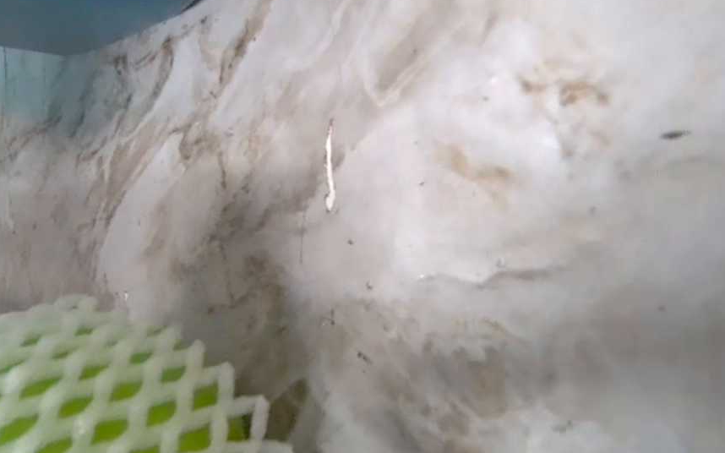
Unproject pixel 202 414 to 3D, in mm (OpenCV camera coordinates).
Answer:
(-31, 35, 114)

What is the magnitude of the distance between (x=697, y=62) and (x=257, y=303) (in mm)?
111

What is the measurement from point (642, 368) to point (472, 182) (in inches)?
1.61

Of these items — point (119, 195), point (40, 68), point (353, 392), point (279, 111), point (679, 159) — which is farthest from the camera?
point (40, 68)

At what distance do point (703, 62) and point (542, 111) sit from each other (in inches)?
0.98

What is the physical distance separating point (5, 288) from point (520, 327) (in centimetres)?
29.8

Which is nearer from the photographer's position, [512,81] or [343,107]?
[512,81]

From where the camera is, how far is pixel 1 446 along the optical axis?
0.102 meters

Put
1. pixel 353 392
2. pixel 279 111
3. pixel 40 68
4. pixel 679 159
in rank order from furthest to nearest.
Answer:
pixel 40 68
pixel 279 111
pixel 353 392
pixel 679 159

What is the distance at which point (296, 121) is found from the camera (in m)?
0.142

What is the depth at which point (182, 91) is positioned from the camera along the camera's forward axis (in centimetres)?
18.2

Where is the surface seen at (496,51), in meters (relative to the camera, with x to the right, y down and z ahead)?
(0.025, -0.030, 0.103)

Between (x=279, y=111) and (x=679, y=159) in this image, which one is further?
(x=279, y=111)

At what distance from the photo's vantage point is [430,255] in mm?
111

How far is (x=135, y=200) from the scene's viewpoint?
20.3 centimetres

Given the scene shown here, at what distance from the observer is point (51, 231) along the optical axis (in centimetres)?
26.1

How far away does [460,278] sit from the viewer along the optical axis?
0.106 m

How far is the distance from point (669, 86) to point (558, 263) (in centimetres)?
3.0

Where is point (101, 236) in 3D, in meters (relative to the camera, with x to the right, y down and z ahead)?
(-0.099, 0.003, 0.222)

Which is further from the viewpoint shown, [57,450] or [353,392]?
[353,392]

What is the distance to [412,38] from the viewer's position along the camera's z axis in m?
0.116

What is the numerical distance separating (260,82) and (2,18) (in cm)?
8.0

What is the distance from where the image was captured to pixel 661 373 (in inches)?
3.20
